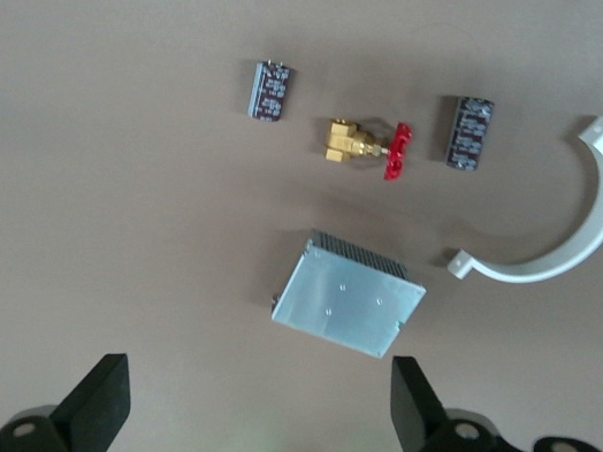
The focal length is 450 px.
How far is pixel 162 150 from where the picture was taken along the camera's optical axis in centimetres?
42.5

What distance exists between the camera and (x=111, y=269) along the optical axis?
484 mm

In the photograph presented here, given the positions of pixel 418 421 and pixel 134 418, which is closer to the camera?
pixel 418 421

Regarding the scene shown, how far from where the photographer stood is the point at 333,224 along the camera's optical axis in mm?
462

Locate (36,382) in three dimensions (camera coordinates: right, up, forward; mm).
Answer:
(-334, -197, 554)

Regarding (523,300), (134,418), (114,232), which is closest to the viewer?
(114,232)

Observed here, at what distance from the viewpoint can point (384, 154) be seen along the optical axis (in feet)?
1.409

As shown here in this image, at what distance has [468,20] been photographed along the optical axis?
378mm

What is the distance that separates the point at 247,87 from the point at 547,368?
480mm

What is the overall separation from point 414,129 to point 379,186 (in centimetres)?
6.5

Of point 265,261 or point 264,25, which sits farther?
point 265,261

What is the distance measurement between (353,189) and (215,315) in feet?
0.706

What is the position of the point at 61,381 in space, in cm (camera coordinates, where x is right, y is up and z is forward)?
(-30.2, -19.5, 55.3)

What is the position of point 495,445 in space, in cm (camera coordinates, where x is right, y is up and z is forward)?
(4.4, -5.0, 10.4)

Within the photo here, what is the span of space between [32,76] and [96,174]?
0.104 metres

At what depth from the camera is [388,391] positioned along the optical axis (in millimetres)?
564

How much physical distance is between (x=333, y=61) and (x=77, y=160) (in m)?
0.264

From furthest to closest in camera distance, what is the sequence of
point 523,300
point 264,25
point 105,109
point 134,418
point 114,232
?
point 134,418, point 523,300, point 114,232, point 105,109, point 264,25

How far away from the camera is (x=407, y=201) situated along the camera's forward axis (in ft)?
1.483

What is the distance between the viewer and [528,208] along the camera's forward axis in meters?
0.456

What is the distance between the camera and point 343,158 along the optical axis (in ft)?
1.339

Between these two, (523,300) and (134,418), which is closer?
(523,300)

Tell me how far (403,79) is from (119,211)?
30.8 centimetres
